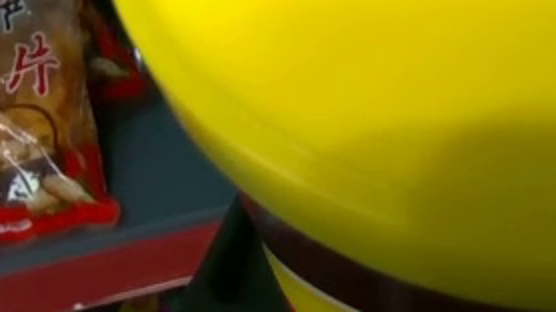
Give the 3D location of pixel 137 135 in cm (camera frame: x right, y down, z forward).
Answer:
(-11.4, -1.8, 56.9)

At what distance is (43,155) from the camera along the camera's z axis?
1.651 feet

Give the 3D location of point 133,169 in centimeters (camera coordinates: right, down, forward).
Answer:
(-11.1, 1.0, 53.8)

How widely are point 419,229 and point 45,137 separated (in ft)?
1.622

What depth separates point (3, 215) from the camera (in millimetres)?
513

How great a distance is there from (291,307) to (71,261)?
1.453 ft

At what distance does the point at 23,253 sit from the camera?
1.676 feet

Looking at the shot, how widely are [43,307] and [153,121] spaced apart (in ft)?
0.547

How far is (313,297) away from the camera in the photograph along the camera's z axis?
6.5cm

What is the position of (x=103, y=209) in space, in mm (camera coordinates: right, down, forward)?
(-123, 38, 498)

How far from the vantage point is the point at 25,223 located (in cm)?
51.2

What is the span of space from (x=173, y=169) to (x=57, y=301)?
0.122m

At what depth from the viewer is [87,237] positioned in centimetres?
49.7

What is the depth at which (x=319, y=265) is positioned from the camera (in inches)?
2.28

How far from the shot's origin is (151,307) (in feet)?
3.097

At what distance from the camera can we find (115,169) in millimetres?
546
